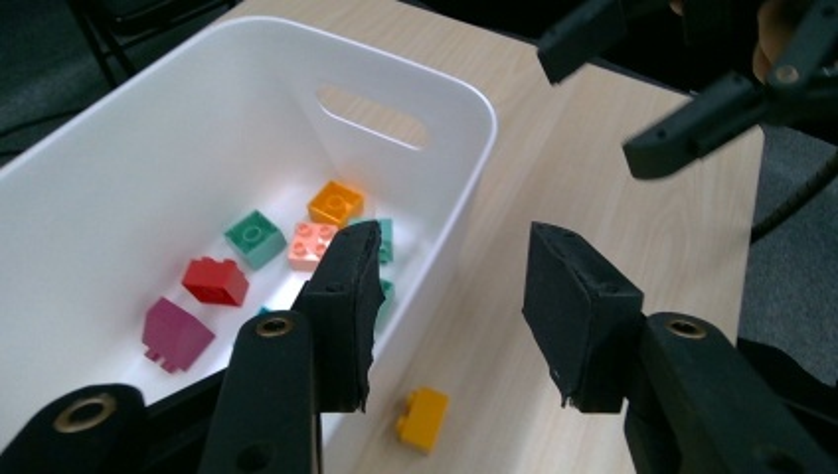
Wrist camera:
What would you say the width of the yellow brick near 423,417 is? Tell me briefly.
=> 0.024 m
Using depth, how far is the red brick near 216,279 from the green brick near 255,237? Tell me briefly.
=> Roughly 0.046 m.
I need to know which of the yellow brick near 423,417 and the green brick near 255,237 is farther from the camera. Answer in a sentence.
=> The green brick, it's more distant.
What's the depth of the red brick near 216,279 in this frame? Tell me briefly.
=> Estimated at 0.282 m.
